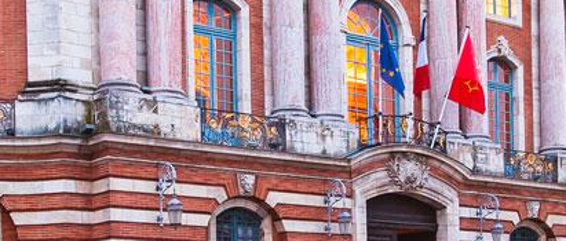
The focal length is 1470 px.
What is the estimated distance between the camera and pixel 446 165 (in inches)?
1461

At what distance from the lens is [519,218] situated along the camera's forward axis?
39896mm

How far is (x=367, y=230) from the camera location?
36080mm

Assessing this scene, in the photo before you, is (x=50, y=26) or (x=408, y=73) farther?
(x=408, y=73)

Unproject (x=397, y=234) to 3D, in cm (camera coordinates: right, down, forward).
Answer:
(294, 295, 3787)

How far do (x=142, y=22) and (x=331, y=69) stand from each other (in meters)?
5.18

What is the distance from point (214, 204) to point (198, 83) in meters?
3.01

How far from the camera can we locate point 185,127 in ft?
105

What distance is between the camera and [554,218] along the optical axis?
135ft

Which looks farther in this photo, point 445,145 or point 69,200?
point 445,145

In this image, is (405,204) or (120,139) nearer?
(120,139)

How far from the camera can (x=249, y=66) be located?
3458 centimetres

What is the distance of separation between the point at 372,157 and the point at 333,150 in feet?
3.53

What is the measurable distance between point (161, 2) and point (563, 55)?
48.2 feet

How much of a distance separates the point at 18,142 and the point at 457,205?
40.6ft

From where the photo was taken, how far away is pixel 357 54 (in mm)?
37560

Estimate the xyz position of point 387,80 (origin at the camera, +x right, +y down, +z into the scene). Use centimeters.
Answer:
(258, -99, 3629)

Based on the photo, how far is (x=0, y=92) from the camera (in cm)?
3113

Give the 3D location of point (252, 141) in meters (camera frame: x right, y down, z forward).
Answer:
(-0.69, 0.47, 33.72)

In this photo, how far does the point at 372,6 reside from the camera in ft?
125

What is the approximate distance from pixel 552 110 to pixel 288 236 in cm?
1119
